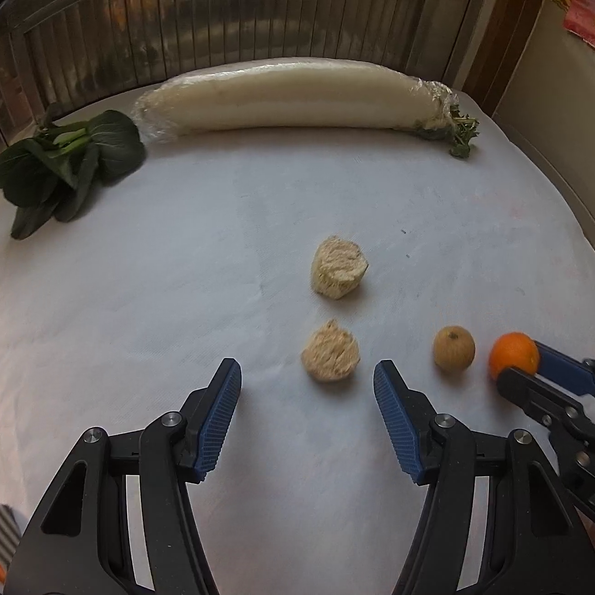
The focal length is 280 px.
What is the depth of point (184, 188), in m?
0.182
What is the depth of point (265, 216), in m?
0.175
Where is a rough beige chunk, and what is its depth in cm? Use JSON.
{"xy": [331, 356], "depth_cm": 12.5}
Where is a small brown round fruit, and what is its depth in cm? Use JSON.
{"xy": [453, 348], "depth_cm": 12.8}
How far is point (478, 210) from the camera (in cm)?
20.6
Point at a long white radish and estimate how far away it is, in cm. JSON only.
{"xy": [283, 91], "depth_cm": 18.3}
